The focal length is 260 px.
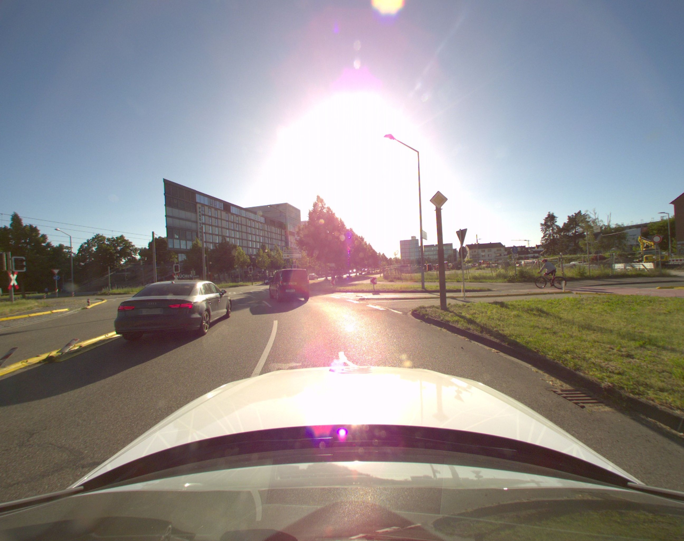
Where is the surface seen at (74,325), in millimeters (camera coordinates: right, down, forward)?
(-9172, 1877, 8621)

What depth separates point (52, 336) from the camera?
23.0ft

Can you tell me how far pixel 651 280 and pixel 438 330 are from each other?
19.1 metres

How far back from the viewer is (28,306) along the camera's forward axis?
13975 millimetres

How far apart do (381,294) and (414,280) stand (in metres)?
13.4

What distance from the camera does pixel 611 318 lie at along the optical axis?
5.92 metres

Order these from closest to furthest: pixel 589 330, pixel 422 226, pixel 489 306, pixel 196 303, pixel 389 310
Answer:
1. pixel 589 330
2. pixel 196 303
3. pixel 489 306
4. pixel 389 310
5. pixel 422 226

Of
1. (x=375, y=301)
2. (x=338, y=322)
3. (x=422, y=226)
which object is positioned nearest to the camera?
(x=338, y=322)

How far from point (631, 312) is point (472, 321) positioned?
4.01 meters

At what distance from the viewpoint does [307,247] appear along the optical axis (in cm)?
4108

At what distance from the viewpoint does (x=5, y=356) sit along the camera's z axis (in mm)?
5241

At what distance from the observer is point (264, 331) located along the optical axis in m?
6.75

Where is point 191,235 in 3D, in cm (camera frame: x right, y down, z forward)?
(-4720, -1015, 7786)

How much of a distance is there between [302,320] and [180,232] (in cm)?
8218

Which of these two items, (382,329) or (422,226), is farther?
(422,226)

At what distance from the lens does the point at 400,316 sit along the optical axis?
8331 mm

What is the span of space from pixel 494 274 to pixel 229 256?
65.9 metres

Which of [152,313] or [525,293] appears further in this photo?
[525,293]

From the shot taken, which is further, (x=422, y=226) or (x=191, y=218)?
(x=191, y=218)

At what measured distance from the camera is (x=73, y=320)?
9.73 metres

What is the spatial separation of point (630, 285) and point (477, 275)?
1018 centimetres

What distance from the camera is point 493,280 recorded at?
69.2 ft

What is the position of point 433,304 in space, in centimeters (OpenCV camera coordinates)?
(330, 135, 975)
